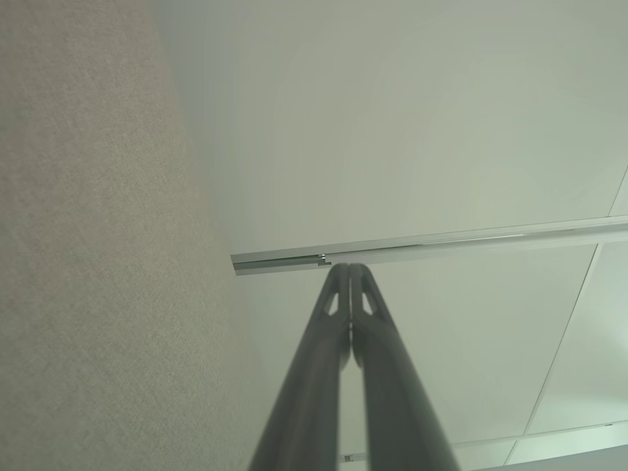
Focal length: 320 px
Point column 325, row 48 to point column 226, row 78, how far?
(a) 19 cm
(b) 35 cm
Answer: (a)
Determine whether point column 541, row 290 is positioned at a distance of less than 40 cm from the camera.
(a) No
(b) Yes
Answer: (a)
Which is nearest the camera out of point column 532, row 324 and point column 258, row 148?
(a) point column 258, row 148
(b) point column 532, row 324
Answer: (a)
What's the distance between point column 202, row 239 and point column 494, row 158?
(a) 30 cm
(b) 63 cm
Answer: (b)
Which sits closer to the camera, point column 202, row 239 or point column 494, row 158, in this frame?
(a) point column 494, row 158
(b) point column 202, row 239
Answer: (b)
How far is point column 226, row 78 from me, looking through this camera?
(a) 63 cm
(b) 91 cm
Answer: (a)
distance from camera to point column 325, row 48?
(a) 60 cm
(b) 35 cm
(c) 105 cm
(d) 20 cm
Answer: (a)
